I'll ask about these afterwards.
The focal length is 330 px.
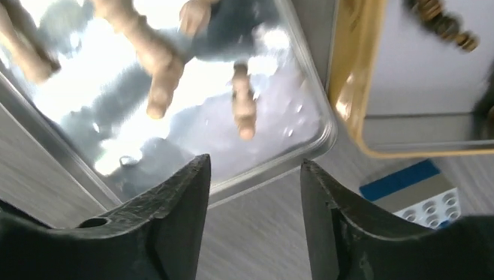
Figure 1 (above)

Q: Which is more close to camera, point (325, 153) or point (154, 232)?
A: Point (154, 232).
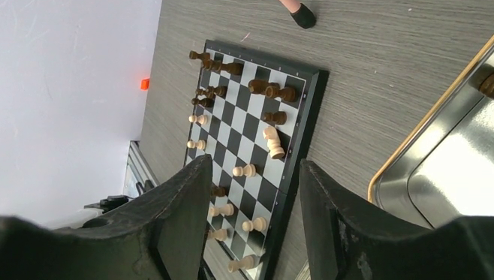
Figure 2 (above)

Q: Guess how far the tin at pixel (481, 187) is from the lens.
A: 216 millimeters.
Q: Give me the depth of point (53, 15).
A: 758 millimeters.
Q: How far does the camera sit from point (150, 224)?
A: 73 millimeters.
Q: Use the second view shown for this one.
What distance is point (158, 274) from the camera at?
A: 74 millimeters.
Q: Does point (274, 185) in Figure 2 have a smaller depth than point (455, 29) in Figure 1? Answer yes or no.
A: No.
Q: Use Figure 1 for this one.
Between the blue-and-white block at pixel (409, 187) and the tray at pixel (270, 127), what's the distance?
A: 123 millimeters.
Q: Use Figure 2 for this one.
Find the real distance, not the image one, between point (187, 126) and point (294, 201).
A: 332 millimeters.
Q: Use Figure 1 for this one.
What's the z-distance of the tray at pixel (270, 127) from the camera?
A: 240 millimeters.
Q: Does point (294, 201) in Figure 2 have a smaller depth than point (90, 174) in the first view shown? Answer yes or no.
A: No.
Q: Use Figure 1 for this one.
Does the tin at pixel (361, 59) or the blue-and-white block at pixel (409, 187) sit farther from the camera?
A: The blue-and-white block.
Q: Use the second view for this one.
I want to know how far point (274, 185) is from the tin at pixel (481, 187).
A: 212 millimeters.
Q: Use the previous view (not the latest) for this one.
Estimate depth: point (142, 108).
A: 224 millimeters.
